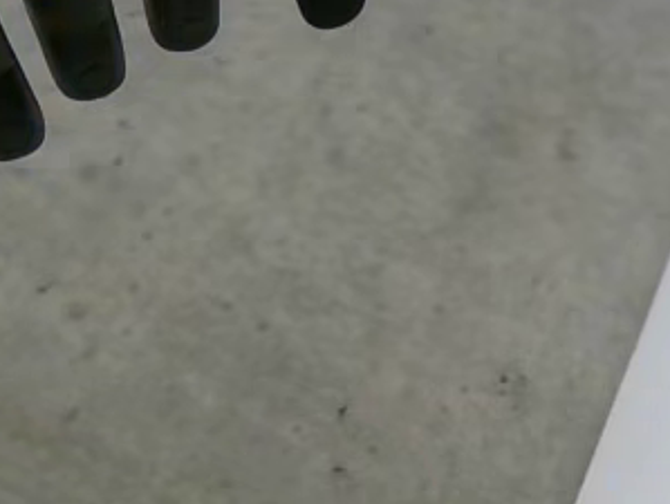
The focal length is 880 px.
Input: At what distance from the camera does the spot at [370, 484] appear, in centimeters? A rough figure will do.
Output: approx. 56 centimeters
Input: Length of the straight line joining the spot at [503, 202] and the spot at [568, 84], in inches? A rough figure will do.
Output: approx. 5 inches
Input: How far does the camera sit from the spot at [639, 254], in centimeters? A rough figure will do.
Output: approx. 67 centimeters
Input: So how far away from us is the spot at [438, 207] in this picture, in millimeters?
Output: approx. 661 millimeters
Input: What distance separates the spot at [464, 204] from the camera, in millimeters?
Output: approx. 665 millimeters
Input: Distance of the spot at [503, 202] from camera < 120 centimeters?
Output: yes
